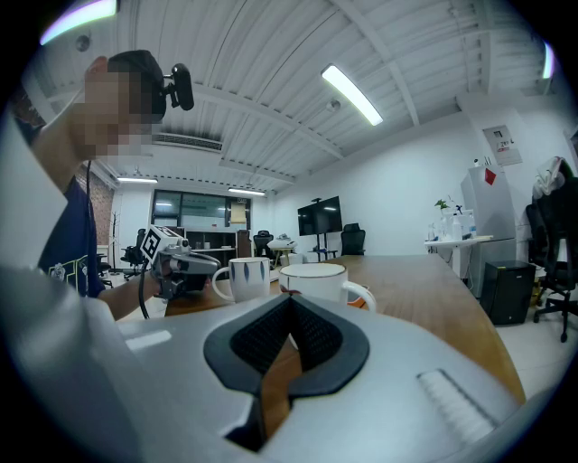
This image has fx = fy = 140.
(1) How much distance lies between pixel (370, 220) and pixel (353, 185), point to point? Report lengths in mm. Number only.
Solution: 864
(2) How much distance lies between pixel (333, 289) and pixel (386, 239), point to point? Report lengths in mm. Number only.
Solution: 2723
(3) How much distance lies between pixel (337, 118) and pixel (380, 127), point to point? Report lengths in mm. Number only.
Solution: 963
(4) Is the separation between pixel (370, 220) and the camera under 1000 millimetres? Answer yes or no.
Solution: No
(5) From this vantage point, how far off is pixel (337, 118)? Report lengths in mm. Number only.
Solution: 2050
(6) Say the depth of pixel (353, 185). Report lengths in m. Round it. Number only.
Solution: 2.80
